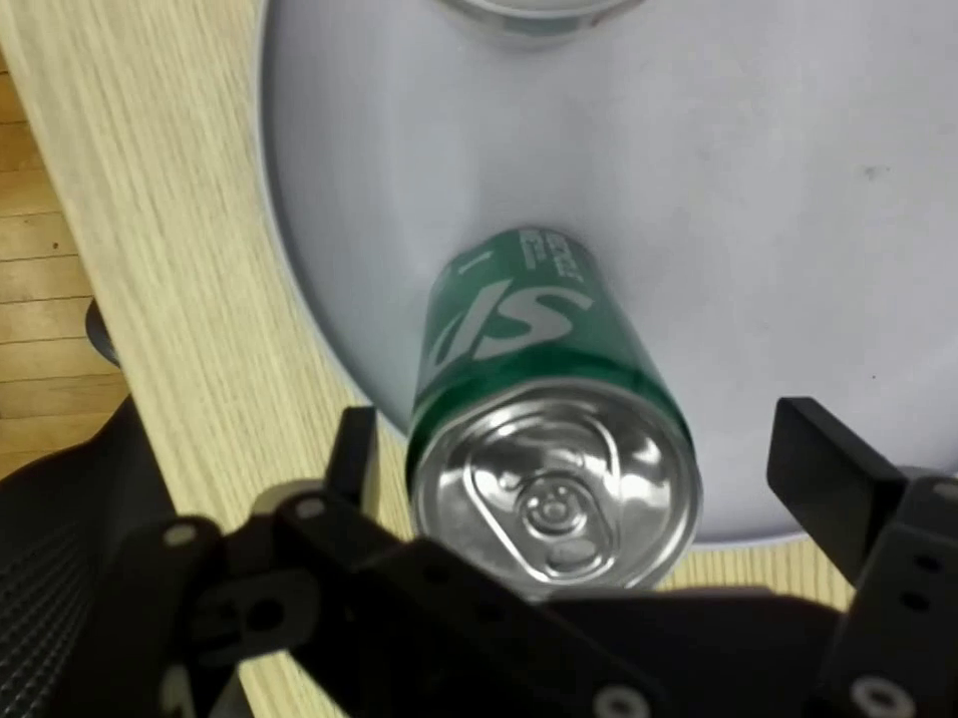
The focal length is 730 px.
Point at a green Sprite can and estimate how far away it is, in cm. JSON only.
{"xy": [554, 470], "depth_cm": 13.4}
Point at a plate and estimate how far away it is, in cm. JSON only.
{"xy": [794, 152], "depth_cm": 21.1}
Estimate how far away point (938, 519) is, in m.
0.103
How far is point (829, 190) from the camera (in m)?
0.214
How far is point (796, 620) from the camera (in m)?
0.089
